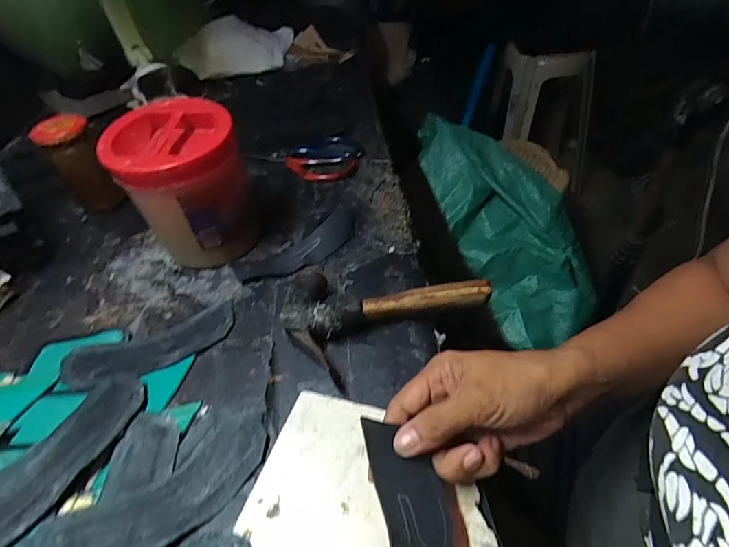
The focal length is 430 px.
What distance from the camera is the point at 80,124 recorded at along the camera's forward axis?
1.692 ft

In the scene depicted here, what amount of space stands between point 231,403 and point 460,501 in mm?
201

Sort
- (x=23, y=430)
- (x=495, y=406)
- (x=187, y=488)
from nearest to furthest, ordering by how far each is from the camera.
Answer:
(x=495, y=406)
(x=187, y=488)
(x=23, y=430)

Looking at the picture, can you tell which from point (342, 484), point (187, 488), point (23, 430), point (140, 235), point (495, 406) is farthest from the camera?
point (140, 235)

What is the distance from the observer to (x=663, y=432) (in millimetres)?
216

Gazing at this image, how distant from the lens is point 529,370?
258 millimetres

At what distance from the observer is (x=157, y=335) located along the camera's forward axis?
0.425 metres

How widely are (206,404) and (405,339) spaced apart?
0.177 metres

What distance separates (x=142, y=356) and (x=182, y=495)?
14.3 cm

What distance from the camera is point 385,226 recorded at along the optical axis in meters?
0.503

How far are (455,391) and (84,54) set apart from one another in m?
0.985

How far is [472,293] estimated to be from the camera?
1.290ft

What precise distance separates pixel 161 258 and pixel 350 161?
0.269 metres

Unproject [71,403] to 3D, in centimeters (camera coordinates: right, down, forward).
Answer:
(-24.0, 10.7, 37.4)

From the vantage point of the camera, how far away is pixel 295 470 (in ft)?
0.989

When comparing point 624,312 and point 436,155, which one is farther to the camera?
point 436,155

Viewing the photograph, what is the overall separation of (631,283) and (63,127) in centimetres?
91.7

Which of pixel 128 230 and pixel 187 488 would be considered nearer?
pixel 187 488

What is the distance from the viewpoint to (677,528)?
194mm

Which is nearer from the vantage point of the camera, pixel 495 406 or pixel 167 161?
pixel 495 406

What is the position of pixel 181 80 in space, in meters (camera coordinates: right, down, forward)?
(-0.326, -0.347, 0.798)

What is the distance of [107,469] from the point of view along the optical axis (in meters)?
0.331

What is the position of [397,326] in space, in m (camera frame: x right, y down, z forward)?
(0.032, 0.050, 0.398)
